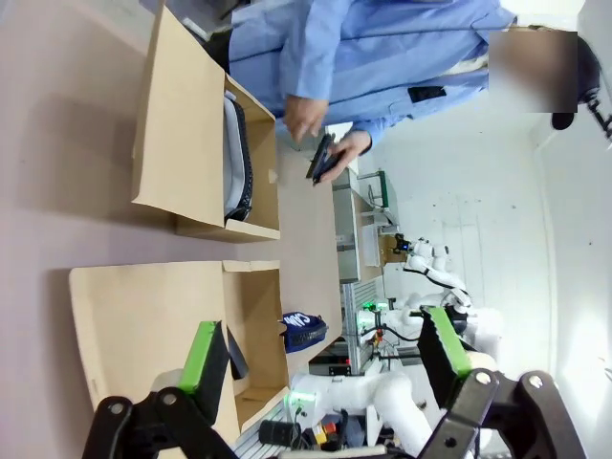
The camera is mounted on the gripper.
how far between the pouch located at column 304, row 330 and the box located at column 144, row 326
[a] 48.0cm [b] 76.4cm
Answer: a
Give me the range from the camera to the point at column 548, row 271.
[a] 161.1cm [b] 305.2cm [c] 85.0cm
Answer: b
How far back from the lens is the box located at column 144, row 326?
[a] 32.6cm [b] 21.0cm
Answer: a
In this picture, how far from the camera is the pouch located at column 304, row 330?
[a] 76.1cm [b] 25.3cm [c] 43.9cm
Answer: a
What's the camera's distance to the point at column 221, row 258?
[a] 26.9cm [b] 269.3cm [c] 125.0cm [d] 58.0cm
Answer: d
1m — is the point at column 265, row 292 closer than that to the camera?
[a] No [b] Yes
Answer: b
